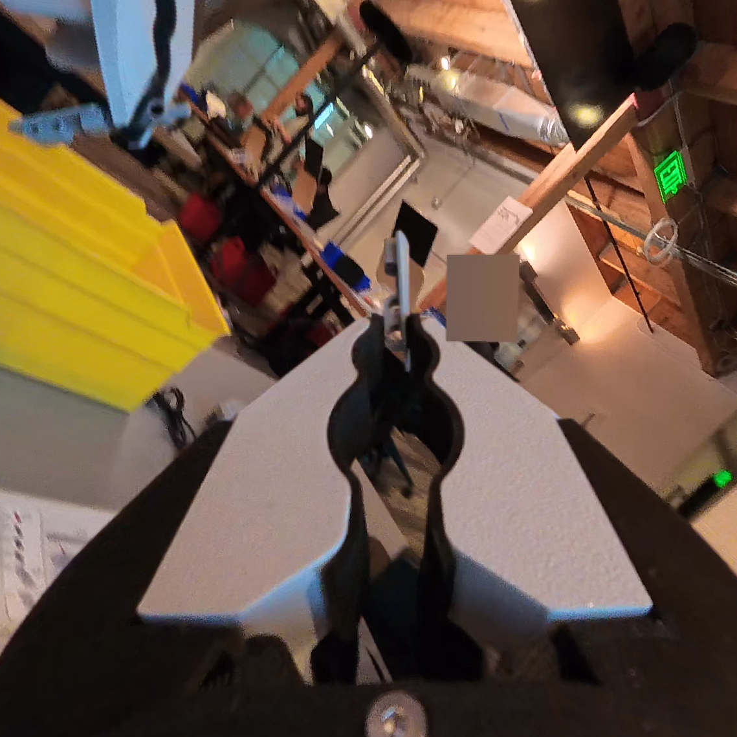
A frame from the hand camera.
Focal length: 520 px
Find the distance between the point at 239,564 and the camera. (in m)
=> 0.071m.
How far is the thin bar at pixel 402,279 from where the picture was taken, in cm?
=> 14.6cm.
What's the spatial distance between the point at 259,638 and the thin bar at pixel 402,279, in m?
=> 0.103m.
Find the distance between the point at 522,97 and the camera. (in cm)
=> 449.7cm.
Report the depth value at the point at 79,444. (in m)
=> 0.353m.
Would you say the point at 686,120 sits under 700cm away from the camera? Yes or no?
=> Yes.
